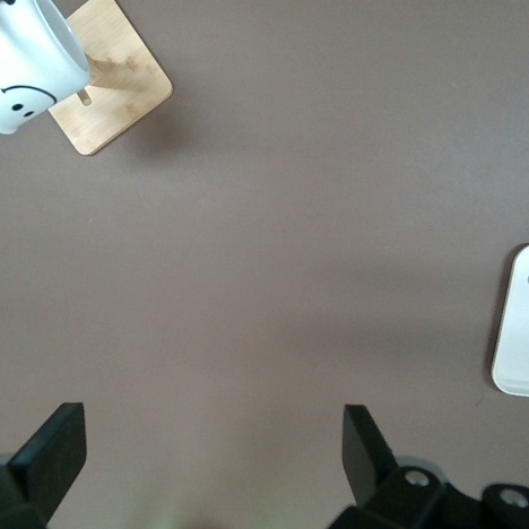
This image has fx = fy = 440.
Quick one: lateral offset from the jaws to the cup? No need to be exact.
17 centimeters left.
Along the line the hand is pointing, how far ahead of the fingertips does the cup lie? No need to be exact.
Approximately 18 centimeters.
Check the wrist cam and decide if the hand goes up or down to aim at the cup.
Up.
